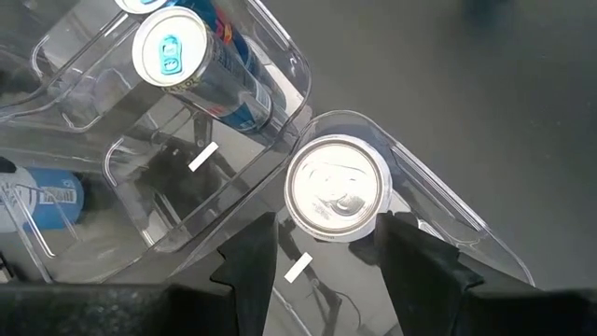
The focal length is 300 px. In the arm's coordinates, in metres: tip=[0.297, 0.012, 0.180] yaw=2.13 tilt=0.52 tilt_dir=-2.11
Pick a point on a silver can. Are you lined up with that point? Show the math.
Silver can: pixel (336, 188)
Spot straight below the gripper: (345, 214)
Error right in the image ~ -0.005 m
Error up in the image ~ 0.015 m
Image right, in the arm's axes = (cos(yaw), sin(yaw)) = (cos(2.13), sin(2.13)) = (-0.531, 0.848)
Image up, in the arm's axes = (-sin(yaw), cos(yaw)) = (-0.848, -0.531)
Move = error right * image right + error up * image up = -0.005 * (-0.531, 0.848) + 0.015 * (-0.848, -0.531) = (-0.010, -0.012) m
Goal = tip + move = (0.297, 0.012) + (-0.010, -0.012) = (0.287, 0.000) m
Distance to move = sqrt((-0.010)**2 + (-0.012)**2) = 0.016 m
Lined up (within 0.02 m)? 0.016 < 0.02, so yes
